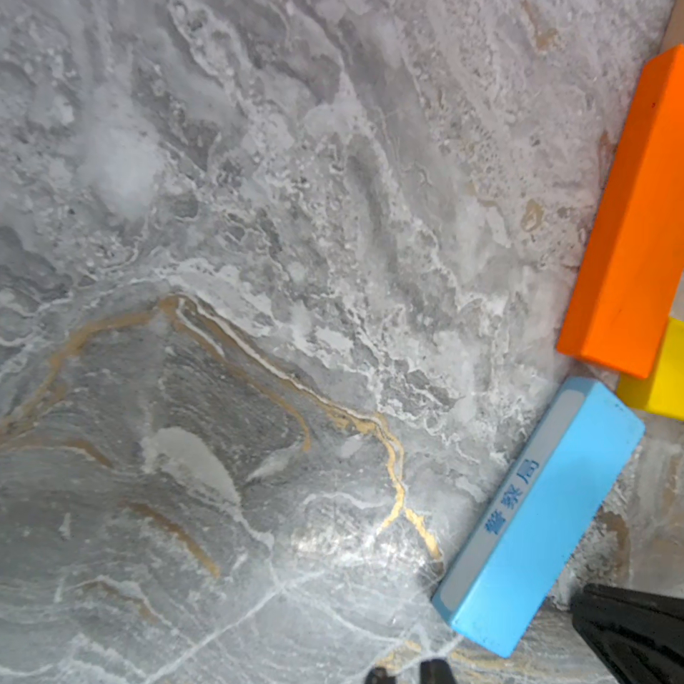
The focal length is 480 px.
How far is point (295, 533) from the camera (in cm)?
13.9
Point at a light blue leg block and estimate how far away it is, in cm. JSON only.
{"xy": [561, 478], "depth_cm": 15.3}
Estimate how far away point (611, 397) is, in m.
0.153
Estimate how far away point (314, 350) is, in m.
0.131
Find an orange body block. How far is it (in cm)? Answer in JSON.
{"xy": [671, 147], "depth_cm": 14.4}
